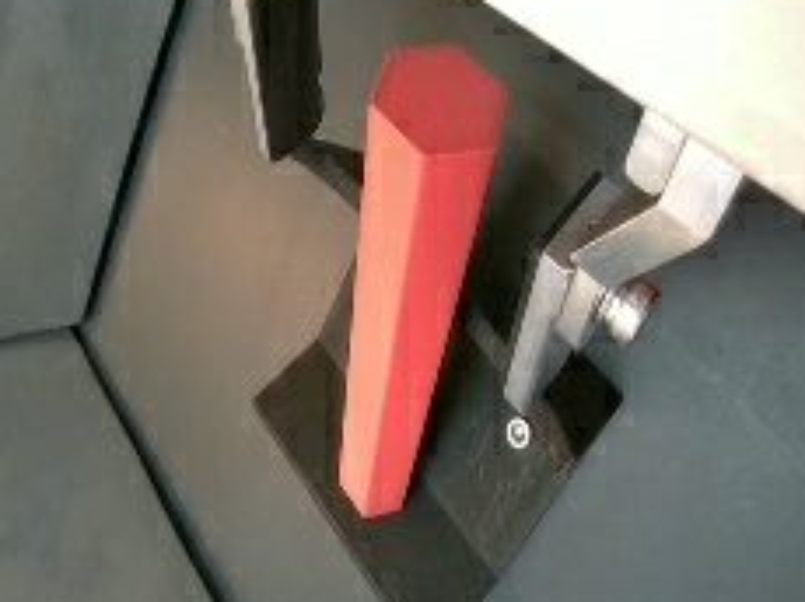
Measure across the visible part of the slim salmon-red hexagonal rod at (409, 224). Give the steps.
Real size ≈ 14.7 cm
Edge pixels: (344, 489), (454, 47)
Size in pixels = √((454 - 344)² + (489 - 47)²) = 455 px
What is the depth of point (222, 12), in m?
0.302
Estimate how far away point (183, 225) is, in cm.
33.3
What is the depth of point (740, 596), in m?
0.187
